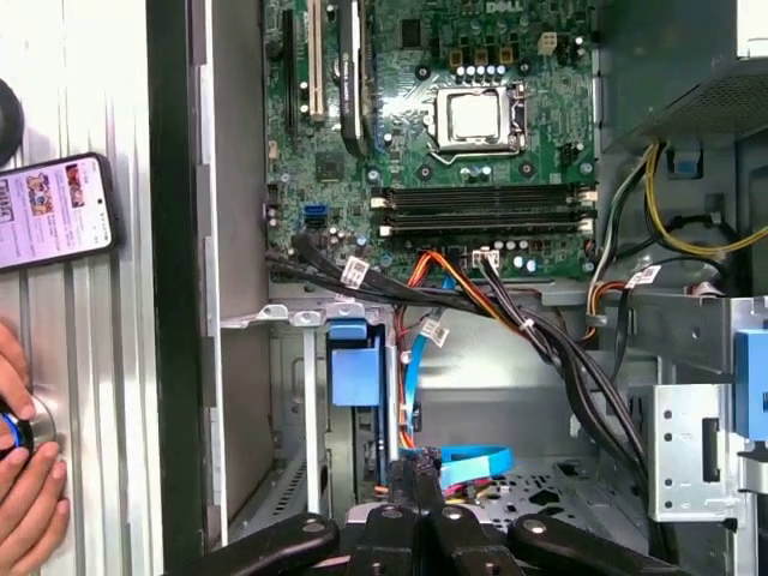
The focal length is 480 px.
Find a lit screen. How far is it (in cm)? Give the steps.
Position in the image: (54, 210)
Edge pixels: (44, 163), (62, 259)
Span in pixels = √((62 − 44)² + (259 − 163)²) = 98 px
Real span ≈ 7.7 cm
Depth = focal length × real span ÷ span in pixels = 480 × 7.7 ÷ 98 = 37.7 cm
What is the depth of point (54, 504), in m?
0.38
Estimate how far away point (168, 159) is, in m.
0.20
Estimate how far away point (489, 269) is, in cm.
31.4
